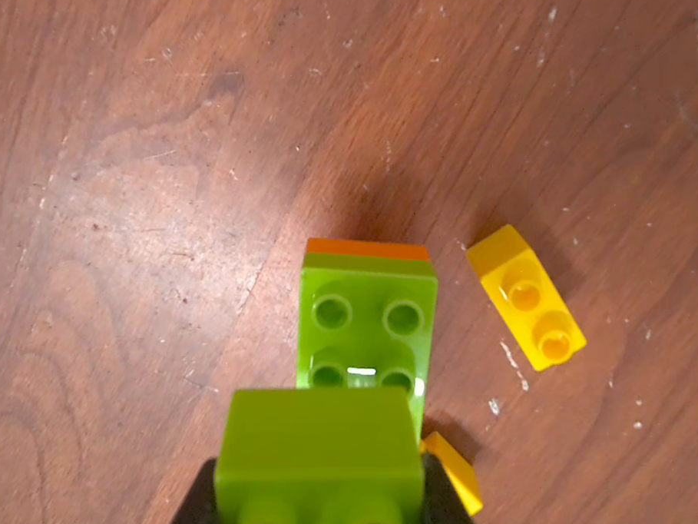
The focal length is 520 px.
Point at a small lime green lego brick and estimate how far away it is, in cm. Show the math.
Pixel: (318, 475)
Edges: (219, 519), (419, 515)
Size in pixels = sqrt((419 - 219)^2 + (519 - 515)^2) = 200 px
Physical size: about 3.1 cm
Distance from the camera = focal length * physical size / size in pixels = 520 * 3.1 / 200 = 8.1 cm
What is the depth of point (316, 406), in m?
0.091
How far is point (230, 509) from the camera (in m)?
0.080
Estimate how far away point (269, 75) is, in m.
0.147
